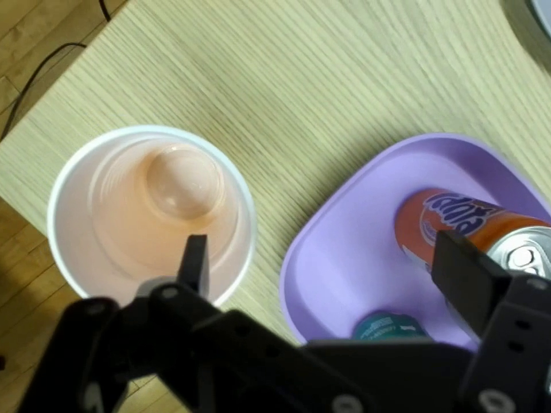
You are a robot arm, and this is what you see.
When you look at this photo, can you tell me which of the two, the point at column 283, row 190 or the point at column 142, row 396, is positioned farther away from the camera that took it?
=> the point at column 142, row 396
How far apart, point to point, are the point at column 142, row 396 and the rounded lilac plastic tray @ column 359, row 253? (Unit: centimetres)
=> 105.3 centimetres
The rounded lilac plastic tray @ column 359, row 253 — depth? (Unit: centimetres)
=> 31.9 centimetres
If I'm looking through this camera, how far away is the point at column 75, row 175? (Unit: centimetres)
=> 17.9 centimetres
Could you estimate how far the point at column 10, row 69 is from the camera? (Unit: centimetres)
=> 93.5 centimetres
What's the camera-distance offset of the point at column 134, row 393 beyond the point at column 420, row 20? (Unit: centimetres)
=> 84.6 centimetres
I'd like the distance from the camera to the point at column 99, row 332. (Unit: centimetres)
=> 9.6 centimetres
